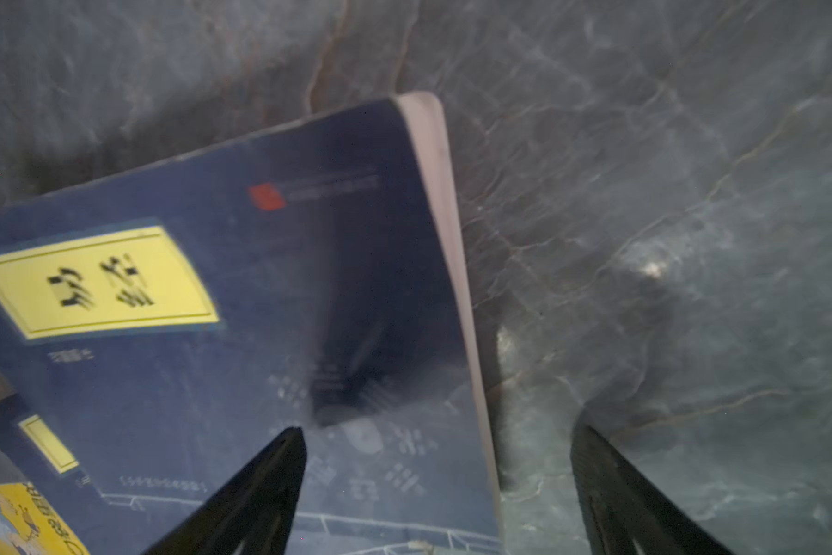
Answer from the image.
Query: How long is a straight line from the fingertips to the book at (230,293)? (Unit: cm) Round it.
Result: 7 centimetres
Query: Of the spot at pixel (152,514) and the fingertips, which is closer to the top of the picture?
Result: the fingertips
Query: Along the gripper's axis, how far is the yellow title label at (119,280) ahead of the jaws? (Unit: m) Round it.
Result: 0.02 metres
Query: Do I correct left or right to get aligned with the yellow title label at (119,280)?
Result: left
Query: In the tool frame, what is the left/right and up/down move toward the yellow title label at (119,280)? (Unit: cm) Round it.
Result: 10 centimetres to the left and 4 centimetres up
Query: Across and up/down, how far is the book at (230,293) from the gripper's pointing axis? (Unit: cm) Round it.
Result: 6 centimetres to the left and 4 centimetres up
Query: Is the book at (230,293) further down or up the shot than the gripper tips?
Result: up
